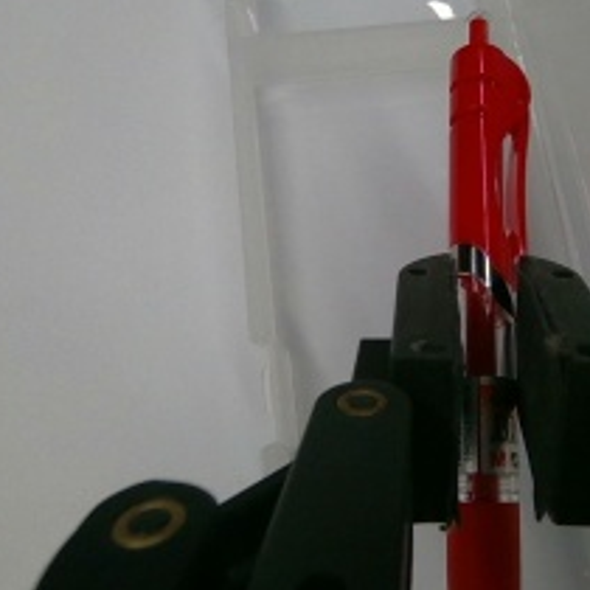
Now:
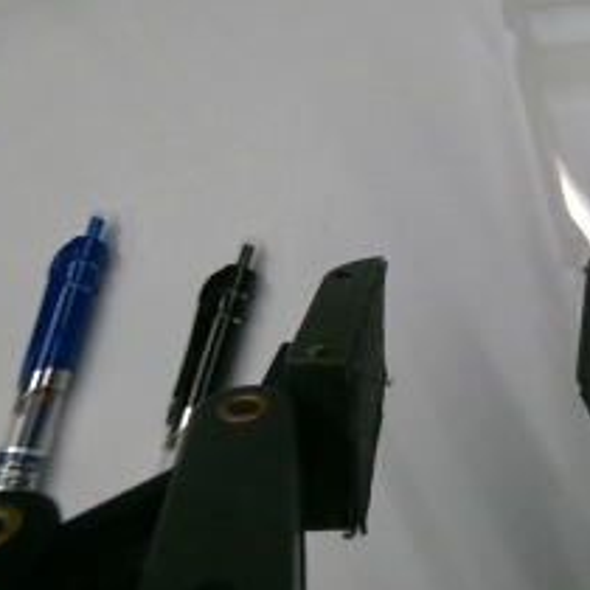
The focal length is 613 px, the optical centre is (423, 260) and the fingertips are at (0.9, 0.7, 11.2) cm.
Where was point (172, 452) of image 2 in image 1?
out of view
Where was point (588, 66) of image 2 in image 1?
[340, 55]
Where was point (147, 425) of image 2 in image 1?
out of view
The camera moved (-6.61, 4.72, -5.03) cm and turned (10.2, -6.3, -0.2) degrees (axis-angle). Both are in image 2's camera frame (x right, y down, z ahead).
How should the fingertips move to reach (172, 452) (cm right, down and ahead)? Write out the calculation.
In image 1: out of view, so can't triangulate
Depth: about 17.2 cm
Right of the camera = (x - centre x) * depth / focal length = (172 - 423) * 17.2 / 613 = -7.0 cm
Down from the camera = (y - centre y) * depth / focal length = (452 - 260) * 17.2 / 613 = 5.4 cm
Offset = (right, down, depth) - fingertips = (-7.0, 5.4, 17.2) - (0.9, 0.7, 11.2) = (-7.9, 4.7, 6.0) cm
Between the fingers? no
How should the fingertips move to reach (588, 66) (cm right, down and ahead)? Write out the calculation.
In image 1: (340, 55)
Lens distortion: small
Without the rotation = (340, 55) rotated by (-10.2, 6.3, 0.2) degrees = (411, 172)
Parallax in x = 411 - 588 = -177 px
Pixels from centre = 411 - 423 = -12 px
Depth = (focal length * move right - pixels from centre * move ahead) / parallax = (613 * (-6.61) - (-12) * (-5.03)) / (-177) = (-4051.93 - 60.36) / (-177) = -4112.29 / (-177) = 23.2 cm
Right of the camera = (x - centre x) * depth / focal length = (588 - 423) * 23.2 / 613 = 6.2 cm
Down from the camera = (y - centre y) * depth / focal length = (66 - 260) * 23.2 / 613 = -7.3 cm
Offset = (right, down, depth) - fingertips = (6.2, -7.3, 23.2) - (0.9, 0.7, 11.2) = (5.3, -8.0, 12.0) cm
Between the fingers? no
